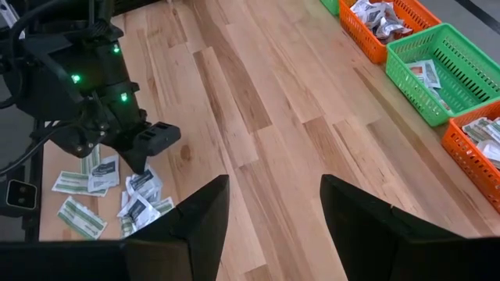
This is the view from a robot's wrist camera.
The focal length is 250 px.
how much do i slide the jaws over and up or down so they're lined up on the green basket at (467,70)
Slide 32.3 centimetres right and 2.0 centimetres up.

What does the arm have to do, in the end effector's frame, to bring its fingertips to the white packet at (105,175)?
Move 25.8 centimetres left, 14.4 centimetres down and 27.2 centimetres forward.

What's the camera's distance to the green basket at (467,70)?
Approximately 39.4 centimetres.

